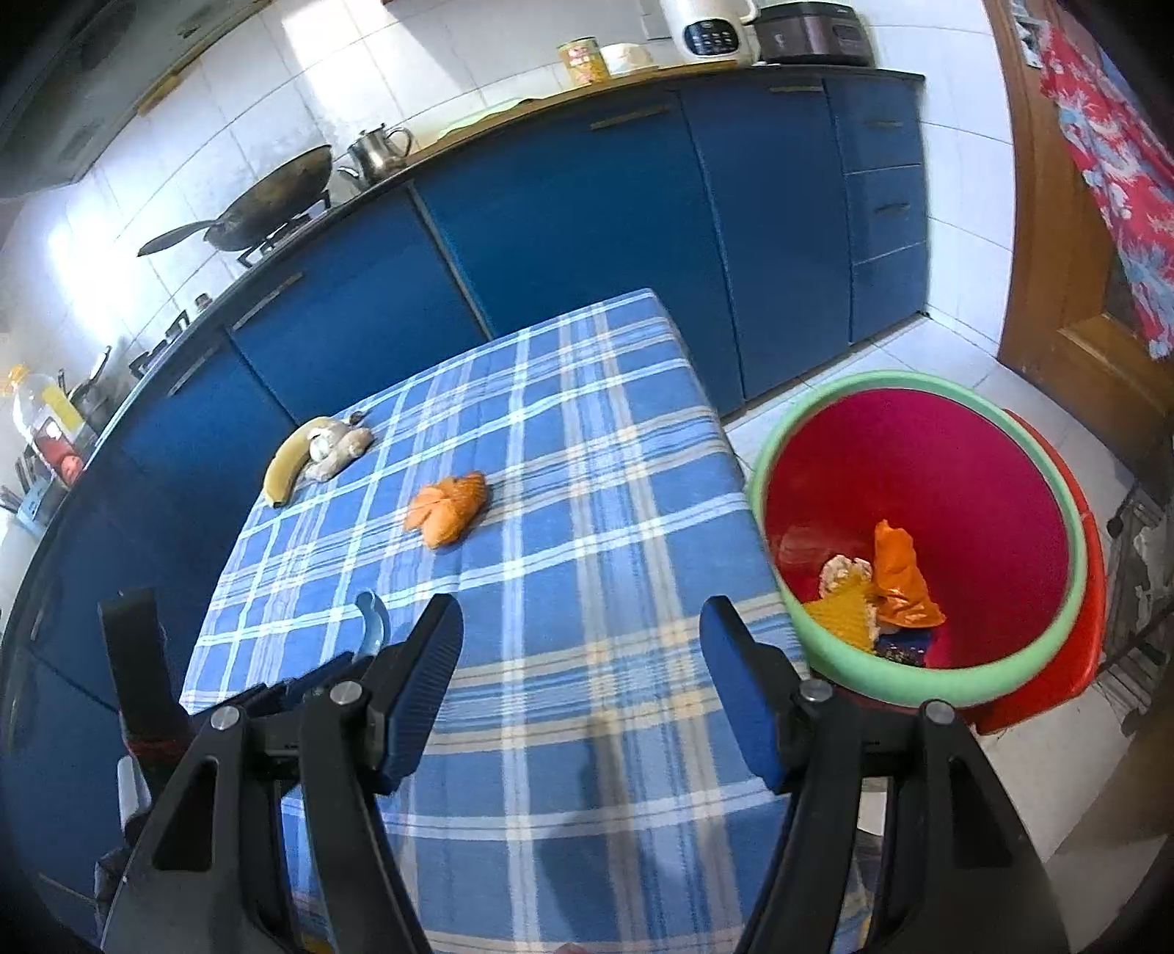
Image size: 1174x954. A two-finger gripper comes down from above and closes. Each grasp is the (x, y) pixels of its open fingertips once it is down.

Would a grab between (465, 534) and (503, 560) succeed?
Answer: No

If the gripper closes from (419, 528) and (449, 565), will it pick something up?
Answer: No

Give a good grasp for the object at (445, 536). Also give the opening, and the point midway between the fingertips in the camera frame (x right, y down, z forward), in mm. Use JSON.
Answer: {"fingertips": [[417, 562], [506, 476]], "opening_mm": 88, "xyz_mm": [-86, 23, 306]}

